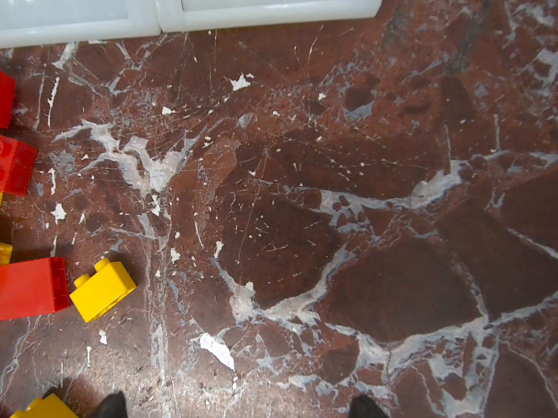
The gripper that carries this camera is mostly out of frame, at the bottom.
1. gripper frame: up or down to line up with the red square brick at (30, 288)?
down
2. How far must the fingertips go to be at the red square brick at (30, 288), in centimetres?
roughly 16.2 cm
